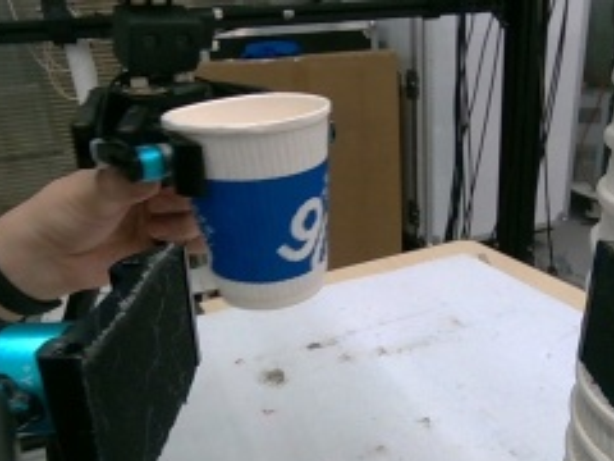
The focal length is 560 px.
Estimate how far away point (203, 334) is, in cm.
63.3
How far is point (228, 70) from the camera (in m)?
1.809
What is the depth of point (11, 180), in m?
2.316
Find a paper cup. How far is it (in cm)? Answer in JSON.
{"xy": [259, 134], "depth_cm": 22.8}
